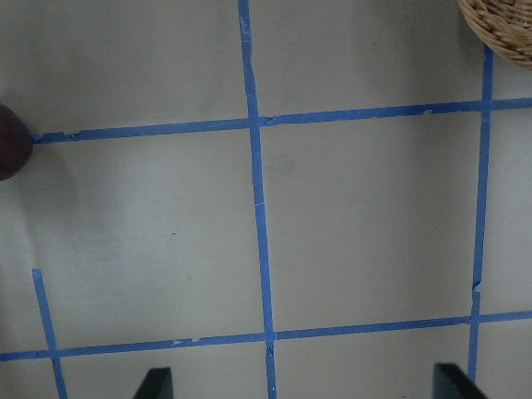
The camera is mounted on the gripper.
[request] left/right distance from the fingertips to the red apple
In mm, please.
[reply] left by 244 mm
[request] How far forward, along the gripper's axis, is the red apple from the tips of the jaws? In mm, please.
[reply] approx. 222 mm
